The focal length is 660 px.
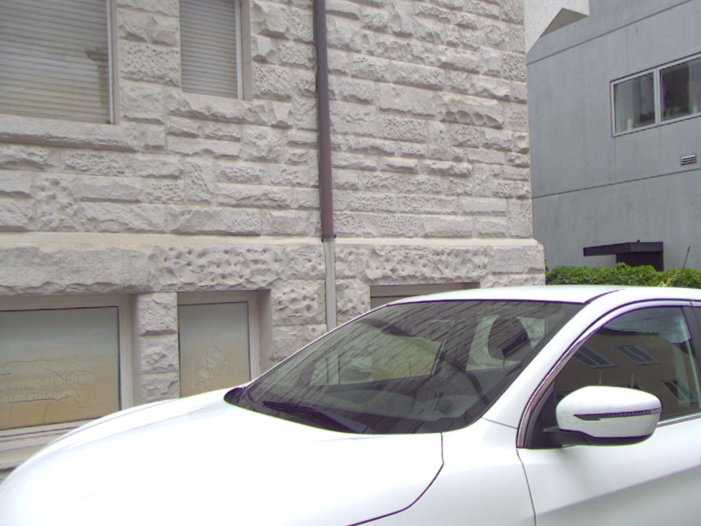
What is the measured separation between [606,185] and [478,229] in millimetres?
8160

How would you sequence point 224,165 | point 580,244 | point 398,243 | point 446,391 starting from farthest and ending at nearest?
point 580,244, point 398,243, point 224,165, point 446,391

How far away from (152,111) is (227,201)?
91 centimetres

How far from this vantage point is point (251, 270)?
560 centimetres

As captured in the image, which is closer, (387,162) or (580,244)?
(387,162)

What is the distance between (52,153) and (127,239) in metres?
0.81

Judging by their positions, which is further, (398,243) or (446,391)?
(398,243)

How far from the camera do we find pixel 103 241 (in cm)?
499

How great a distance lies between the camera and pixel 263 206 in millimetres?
5775

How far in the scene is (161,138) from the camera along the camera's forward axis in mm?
5313

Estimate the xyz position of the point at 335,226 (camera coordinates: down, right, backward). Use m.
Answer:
(-0.32, -0.15, -6.19)

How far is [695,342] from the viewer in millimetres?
2696

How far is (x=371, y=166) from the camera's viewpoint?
21.1 ft

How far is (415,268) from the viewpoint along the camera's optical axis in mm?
6602

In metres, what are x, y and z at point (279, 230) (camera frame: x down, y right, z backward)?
(-0.27, -0.63, -5.84)

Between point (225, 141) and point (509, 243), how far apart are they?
337cm

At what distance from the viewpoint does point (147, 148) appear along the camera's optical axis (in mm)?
5232

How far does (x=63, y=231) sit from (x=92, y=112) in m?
0.99

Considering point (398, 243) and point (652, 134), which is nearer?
point (398, 243)

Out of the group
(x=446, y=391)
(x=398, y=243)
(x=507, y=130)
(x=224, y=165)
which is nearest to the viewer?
(x=446, y=391)

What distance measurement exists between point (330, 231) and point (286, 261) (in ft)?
1.87

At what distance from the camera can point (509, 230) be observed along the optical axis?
24.4 feet

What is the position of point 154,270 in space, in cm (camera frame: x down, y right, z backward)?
(6, -154, -514)
